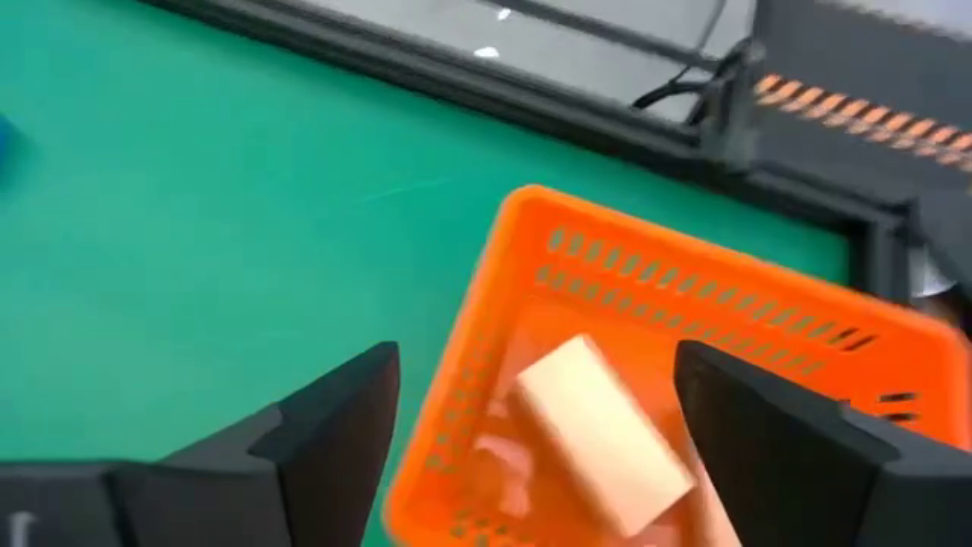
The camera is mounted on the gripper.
Lateral offset direction of the orange basket at x=588, y=272 relative to the TCP: left or right? Tell me briefly. Answer: To grasp the orange basket at x=588, y=272, the jaws have to slide right.
how far ahead of the gripper tips is the orange basket at x=588, y=272 along its axis
Report lengths in meters. Tell me briefly. Answer: The approach depth from the fingertips to the orange basket at x=588, y=272 is about 0.076 m.
